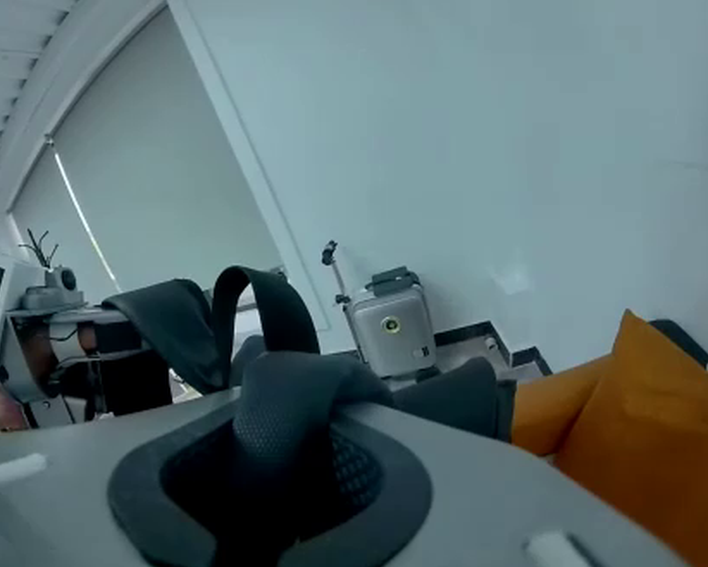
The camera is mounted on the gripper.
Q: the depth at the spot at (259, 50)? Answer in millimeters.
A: Looks like 907 mm.
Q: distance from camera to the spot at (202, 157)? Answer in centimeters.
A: Looks like 125.5 cm.
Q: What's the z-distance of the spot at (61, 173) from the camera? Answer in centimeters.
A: The camera is 127.4 cm from the spot at (61, 173).
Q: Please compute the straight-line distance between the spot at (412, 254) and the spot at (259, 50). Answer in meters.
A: Around 1.242 m.
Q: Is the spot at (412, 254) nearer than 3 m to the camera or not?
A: yes
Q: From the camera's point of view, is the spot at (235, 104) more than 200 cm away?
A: no
